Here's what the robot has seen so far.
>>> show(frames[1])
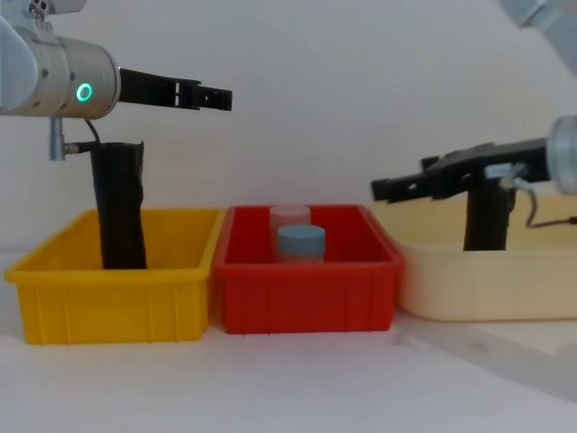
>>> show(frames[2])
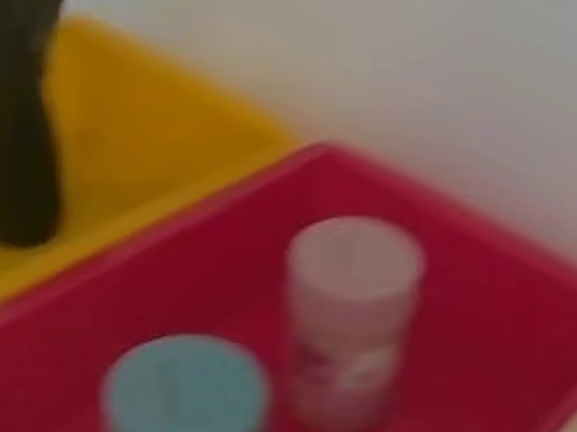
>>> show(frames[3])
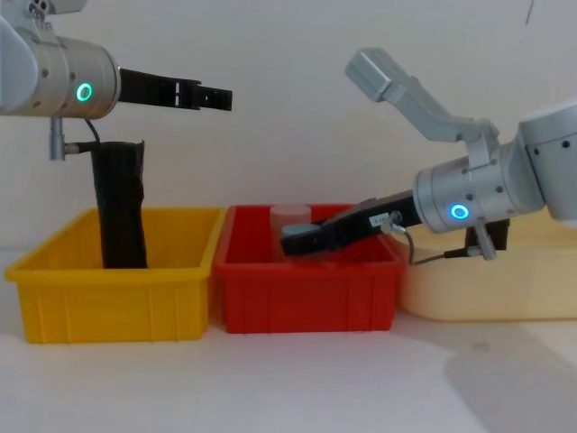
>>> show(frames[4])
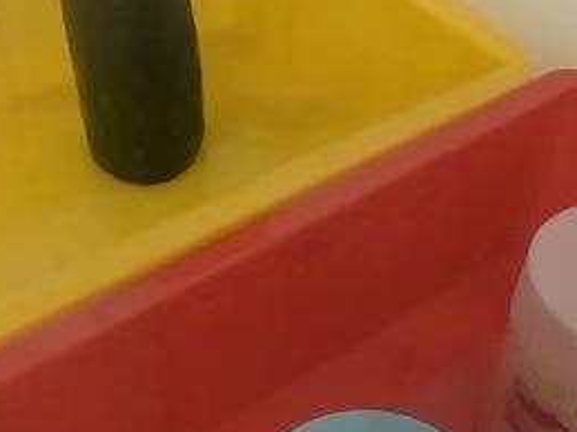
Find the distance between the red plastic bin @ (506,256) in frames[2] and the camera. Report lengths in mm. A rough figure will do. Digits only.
398
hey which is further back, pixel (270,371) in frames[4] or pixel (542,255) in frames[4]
pixel (270,371) in frames[4]
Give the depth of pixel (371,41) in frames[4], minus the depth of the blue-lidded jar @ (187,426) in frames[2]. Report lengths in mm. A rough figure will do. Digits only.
64
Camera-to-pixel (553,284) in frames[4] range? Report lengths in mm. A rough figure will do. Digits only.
197
